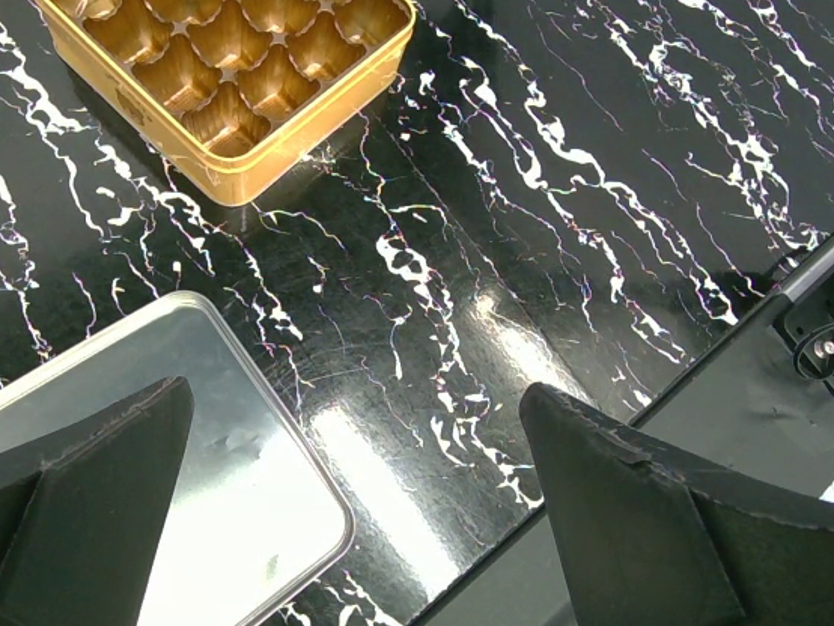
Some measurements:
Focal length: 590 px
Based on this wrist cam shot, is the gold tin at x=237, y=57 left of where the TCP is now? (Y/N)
Y
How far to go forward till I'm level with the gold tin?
Approximately 31.0 cm.
